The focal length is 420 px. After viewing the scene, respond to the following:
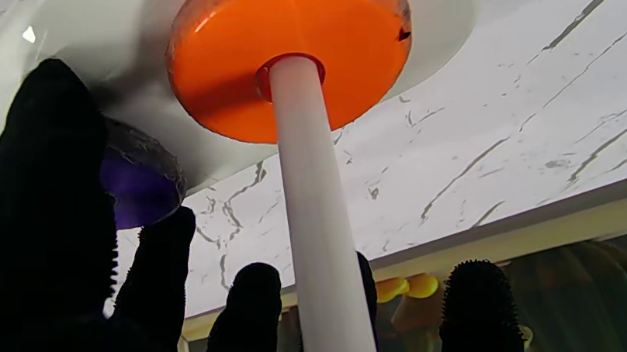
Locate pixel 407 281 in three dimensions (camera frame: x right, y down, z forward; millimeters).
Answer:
(121, 142, 615)

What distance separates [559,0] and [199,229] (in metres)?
0.220

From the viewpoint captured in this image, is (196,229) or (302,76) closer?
(302,76)

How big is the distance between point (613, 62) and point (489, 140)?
58mm

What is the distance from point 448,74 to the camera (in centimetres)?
17.8

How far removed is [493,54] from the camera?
172mm

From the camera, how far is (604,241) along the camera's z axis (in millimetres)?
524

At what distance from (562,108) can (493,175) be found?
61mm

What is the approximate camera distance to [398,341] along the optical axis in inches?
23.69

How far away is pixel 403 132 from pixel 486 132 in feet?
0.140

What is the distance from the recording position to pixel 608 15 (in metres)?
0.165

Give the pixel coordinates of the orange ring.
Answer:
(284, 36)

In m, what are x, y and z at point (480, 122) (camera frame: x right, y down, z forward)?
(0.075, -0.025, 0.213)

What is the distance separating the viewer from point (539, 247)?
55.0cm

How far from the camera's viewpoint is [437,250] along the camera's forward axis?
1.970 feet

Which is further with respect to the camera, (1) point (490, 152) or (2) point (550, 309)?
(2) point (550, 309)

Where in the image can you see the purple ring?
(140, 184)

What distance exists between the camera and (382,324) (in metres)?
0.618

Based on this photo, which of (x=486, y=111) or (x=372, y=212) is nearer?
(x=486, y=111)
